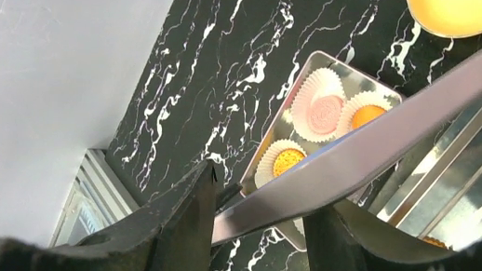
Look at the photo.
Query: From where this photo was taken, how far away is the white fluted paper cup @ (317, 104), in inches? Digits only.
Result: 16.6
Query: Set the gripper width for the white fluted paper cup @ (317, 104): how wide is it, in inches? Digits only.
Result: 2.1
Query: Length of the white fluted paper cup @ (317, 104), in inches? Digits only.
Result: 3.2
